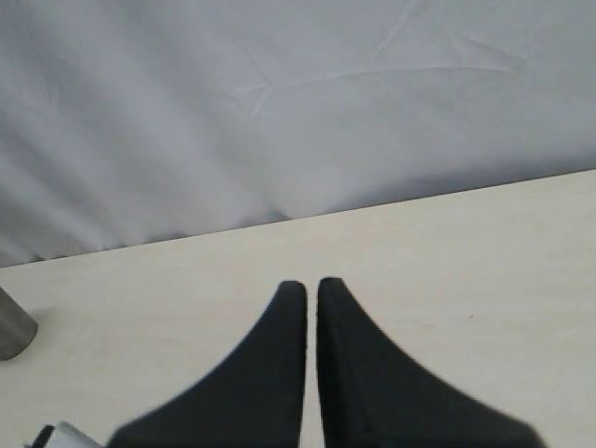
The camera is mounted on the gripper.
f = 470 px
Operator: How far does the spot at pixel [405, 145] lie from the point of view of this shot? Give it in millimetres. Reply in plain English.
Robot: The depth is 526 mm.
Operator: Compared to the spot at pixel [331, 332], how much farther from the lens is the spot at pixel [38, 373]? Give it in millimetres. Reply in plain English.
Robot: by 520 mm
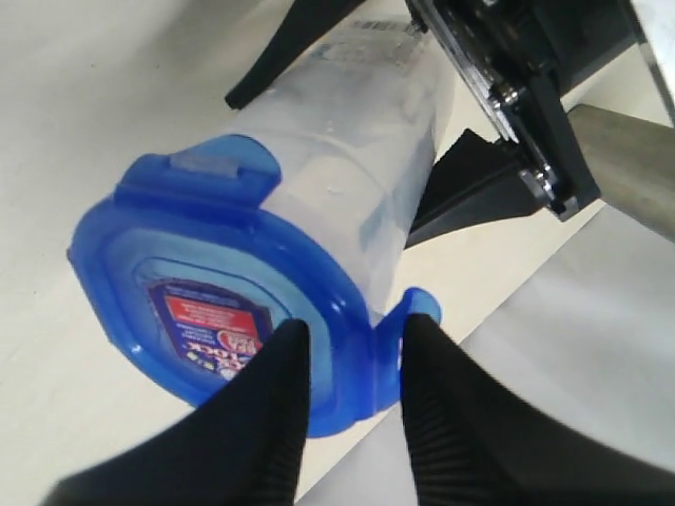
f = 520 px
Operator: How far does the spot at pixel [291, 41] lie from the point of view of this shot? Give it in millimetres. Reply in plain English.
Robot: The depth is 180 mm.
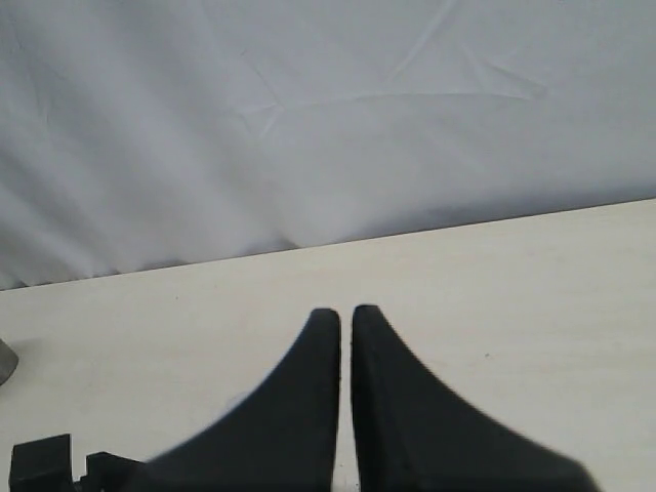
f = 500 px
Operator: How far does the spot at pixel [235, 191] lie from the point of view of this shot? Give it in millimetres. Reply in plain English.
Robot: The depth is 594 mm.
